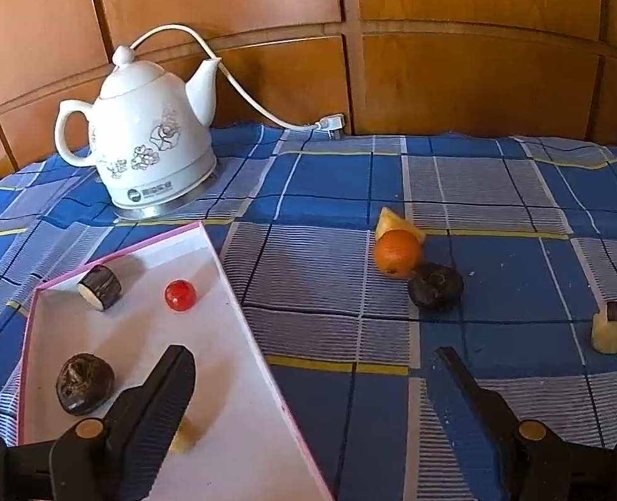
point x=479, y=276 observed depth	0.304 m
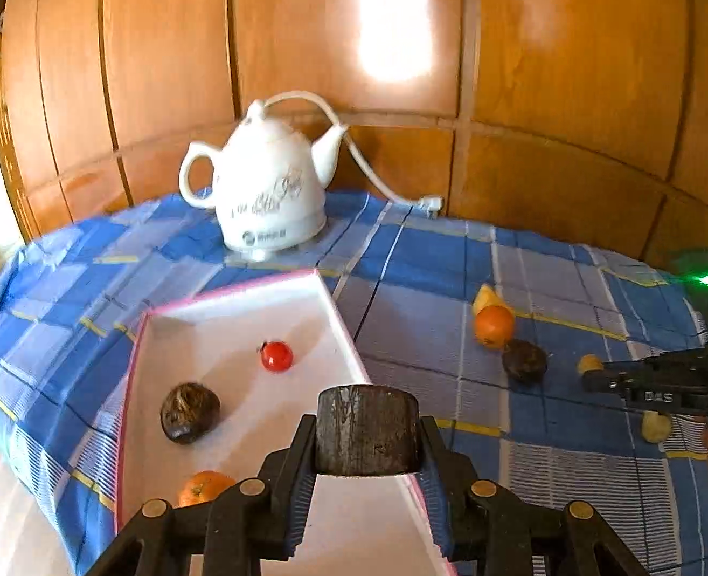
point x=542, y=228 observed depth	0.495 m
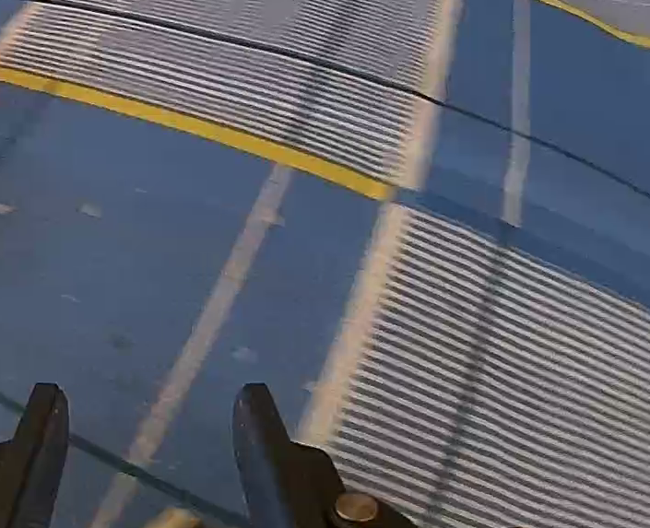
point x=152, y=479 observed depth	0.132 m
